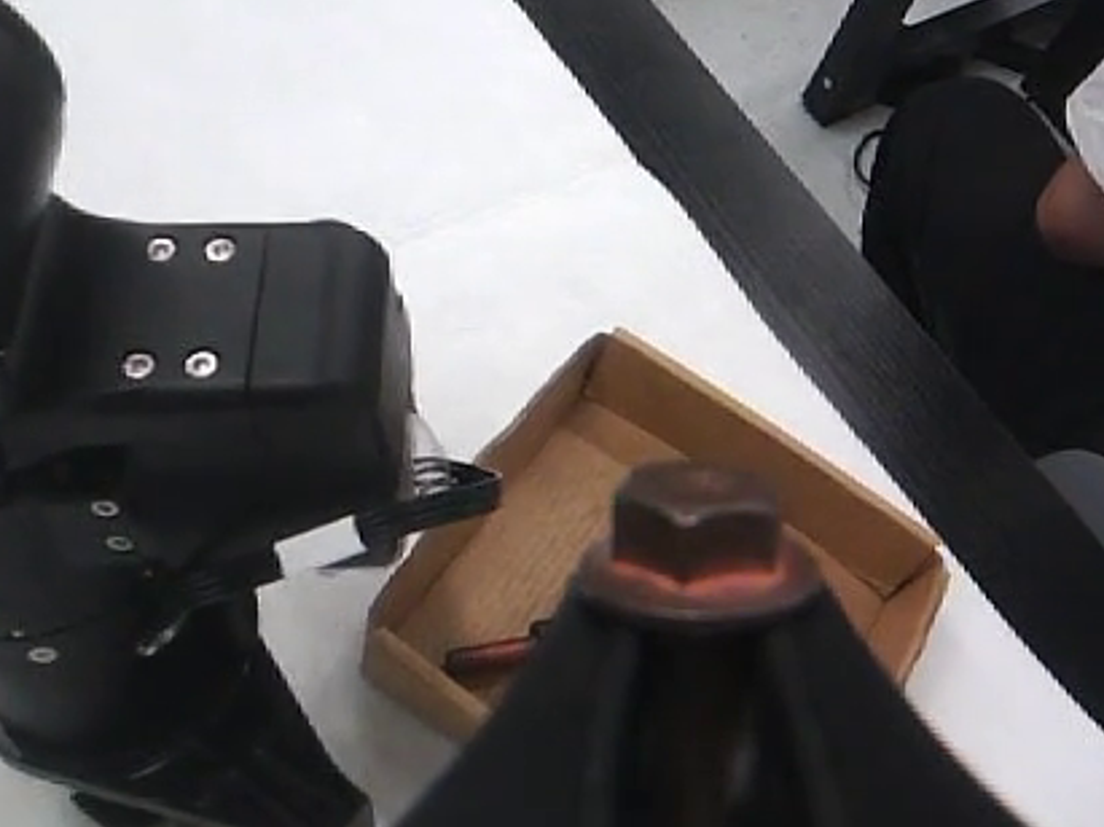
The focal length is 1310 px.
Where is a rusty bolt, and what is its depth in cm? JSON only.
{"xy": [691, 522], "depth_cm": 10.4}
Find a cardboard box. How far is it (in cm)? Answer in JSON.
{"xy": [621, 406], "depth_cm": 53.0}
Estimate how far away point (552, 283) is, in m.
0.560
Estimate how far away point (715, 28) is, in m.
1.784
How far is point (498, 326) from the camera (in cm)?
53.9
